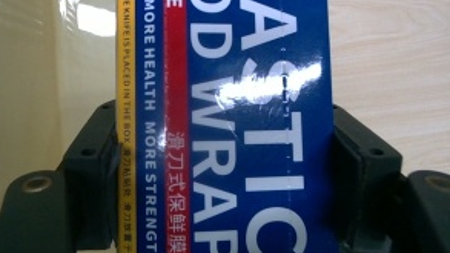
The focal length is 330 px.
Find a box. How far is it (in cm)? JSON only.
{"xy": [225, 94], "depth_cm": 8.4}
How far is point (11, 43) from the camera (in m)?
0.212
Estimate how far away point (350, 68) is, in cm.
37.2
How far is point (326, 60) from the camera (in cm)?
8.7
